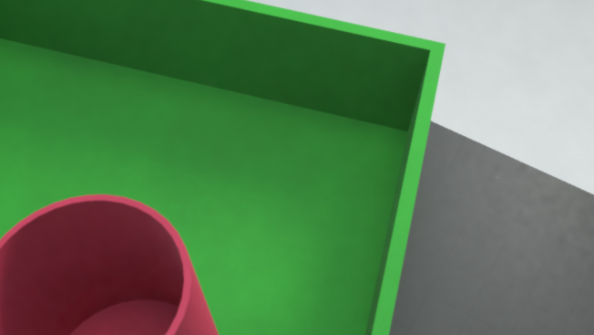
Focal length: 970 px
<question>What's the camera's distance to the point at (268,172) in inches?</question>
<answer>22.6</answer>
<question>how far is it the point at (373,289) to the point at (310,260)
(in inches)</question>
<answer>1.5</answer>
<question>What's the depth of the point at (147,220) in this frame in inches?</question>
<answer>16.0</answer>
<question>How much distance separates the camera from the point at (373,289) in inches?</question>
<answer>20.9</answer>
